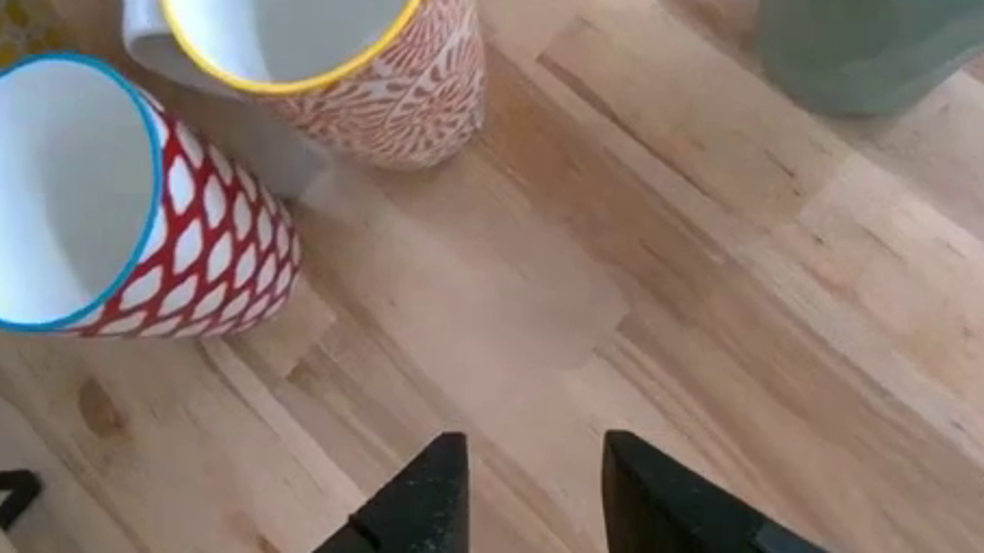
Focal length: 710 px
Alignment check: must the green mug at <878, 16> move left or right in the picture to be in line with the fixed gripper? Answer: left
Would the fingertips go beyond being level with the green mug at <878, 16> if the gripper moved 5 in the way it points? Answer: Yes
